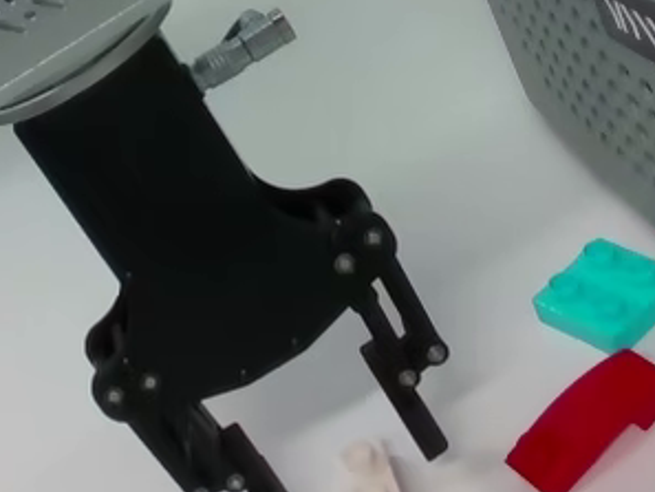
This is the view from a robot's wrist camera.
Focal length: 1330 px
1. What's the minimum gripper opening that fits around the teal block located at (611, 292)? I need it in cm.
Something like 3.3 centimeters.
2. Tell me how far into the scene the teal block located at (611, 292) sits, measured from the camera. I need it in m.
0.389 meters from the camera.
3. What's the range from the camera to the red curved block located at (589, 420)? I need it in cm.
Approximately 35.5 centimeters.
